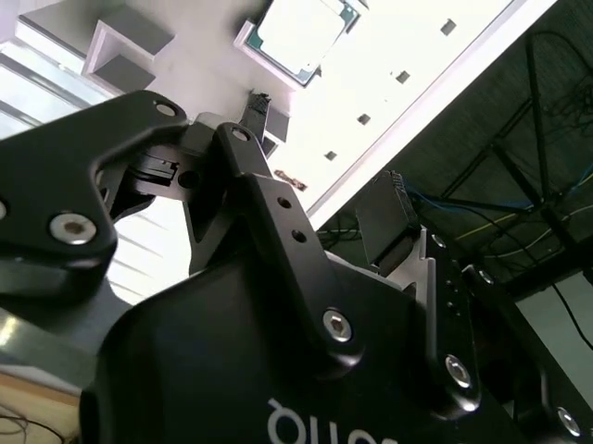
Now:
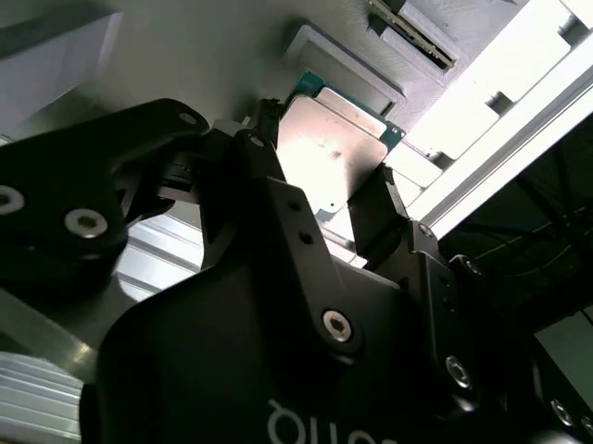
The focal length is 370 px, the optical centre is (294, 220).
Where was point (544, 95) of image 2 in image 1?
[479, 18]
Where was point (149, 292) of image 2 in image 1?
hidden
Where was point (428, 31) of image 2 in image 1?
out of view
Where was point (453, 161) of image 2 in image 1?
[409, 75]
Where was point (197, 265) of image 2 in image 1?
hidden
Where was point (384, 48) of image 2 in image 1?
out of view
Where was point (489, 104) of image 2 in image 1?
[436, 24]
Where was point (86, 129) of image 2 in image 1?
on the gripper
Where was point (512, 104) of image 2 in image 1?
[455, 25]
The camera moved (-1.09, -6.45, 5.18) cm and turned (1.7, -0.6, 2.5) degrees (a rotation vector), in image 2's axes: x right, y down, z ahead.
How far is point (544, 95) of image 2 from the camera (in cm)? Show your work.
Match in image 1: (479, 18)
Lens distortion: small
Without the rotation = (479, 18) rotated by (-1.7, 0.6, -2.5) degrees = (472, 23)
Shift in x = 472 − 544 = -72 px
Pixels from centre = 472 − 294 = 178 px
Depth = (focal length × move right − pixels from centre × move ahead) / shift = (370 × (-1.09) − 178 × 5.18) / (-72) = (-403.3 − 922.04) / (-72) = -1325.34 / (-72) = 18.4 cm
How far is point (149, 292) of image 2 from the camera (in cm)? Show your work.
Match in image 1: hidden, so can't triangulate
Estimated depth ≈ 28.1 cm
